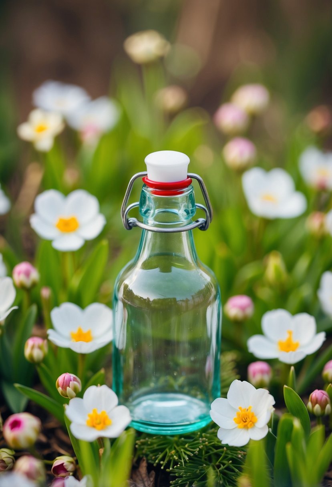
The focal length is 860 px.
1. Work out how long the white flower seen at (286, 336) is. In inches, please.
1.8 in end to end.
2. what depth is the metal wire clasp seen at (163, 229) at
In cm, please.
About 46.5 cm.
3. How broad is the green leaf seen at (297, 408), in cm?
The green leaf seen at (297, 408): about 0.9 cm.
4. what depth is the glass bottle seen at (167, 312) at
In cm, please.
It's about 49.5 cm away.
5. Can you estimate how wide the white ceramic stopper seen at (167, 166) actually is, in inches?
0.9 in wide.
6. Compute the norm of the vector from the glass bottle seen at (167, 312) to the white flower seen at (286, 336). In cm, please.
Somewhere around 7.6 cm.
